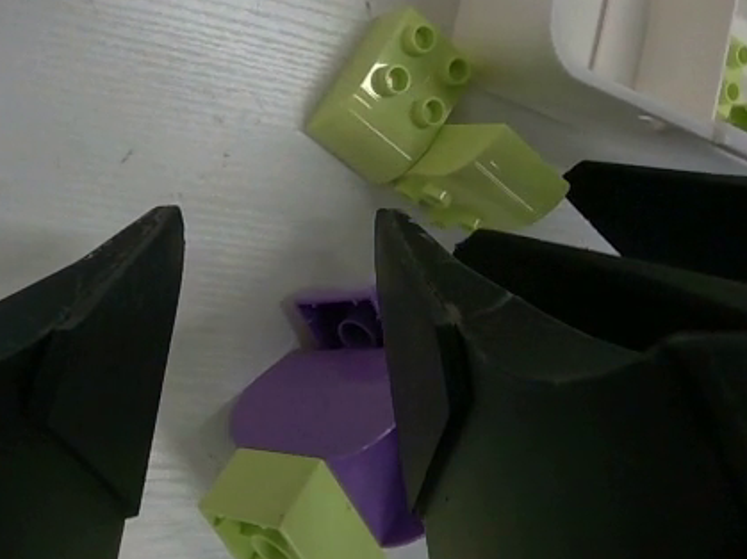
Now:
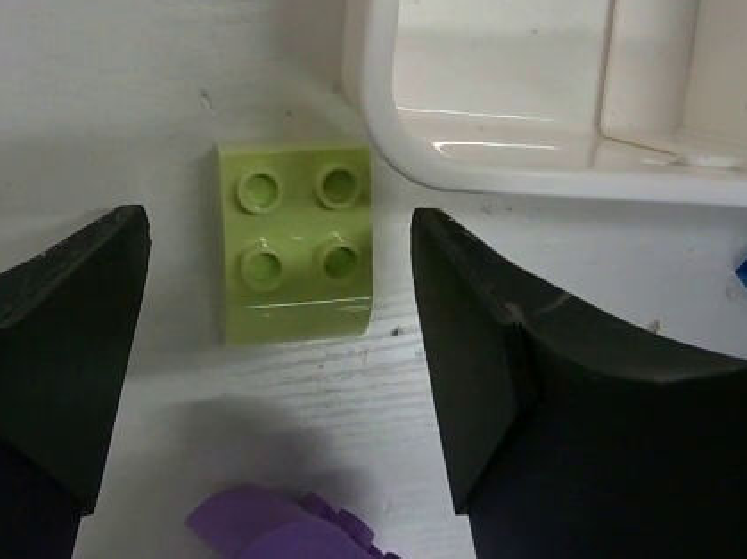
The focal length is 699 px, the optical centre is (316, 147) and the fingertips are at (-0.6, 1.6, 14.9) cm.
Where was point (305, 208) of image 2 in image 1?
[434, 76]
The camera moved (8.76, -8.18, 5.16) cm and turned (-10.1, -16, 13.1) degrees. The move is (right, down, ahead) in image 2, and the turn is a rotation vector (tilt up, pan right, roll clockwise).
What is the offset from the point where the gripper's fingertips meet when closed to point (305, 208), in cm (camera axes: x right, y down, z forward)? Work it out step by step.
In image 1: (434, 76)
Lens distortion: small
With the camera's turn undone = (434, 76) rotated by (10.1, 16, -13.1) degrees = (621, -117)
Parallax in y = -117 − 208 = -325 px
Pixels from centre = -117 − 147 = -264 px
Depth = (focal length × move down − pixels from centre × move ahead) ÷ parallax = (699 × (-8.18) − (-264) × 5.16) ÷ (-325) = (-5717.82 − (-1362.24)) ÷ (-325) = -4355.58 ÷ (-325) = 13.4 cm
Right of the camera = (x − centre x) × depth ÷ focal length = (305 − 316) × 13.4 ÷ 699 = -0.2 cm
Down from the camera = (y − centre y) × depth ÷ focal length = (208 − 147) × 13.4 ÷ 699 = 1.2 cm
From the fingertips = (right, down, depth) − fingertips = (-0.2, 1.2, 13.4) − (-0.6, 1.6, 14.9) = (0.4, -0.4, -1.5) cm
Is that point where the fingertips would close? maybe
